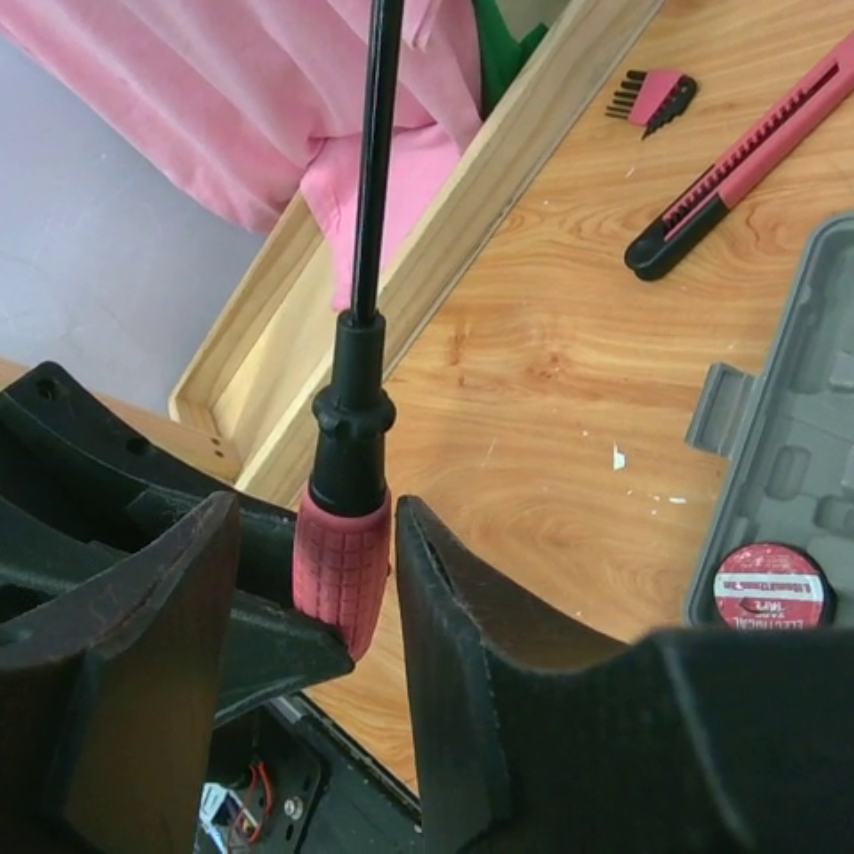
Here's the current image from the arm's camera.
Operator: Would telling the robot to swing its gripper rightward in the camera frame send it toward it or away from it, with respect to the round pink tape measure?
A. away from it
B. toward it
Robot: B. toward it
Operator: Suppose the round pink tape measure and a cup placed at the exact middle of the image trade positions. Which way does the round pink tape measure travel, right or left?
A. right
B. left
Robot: B. left
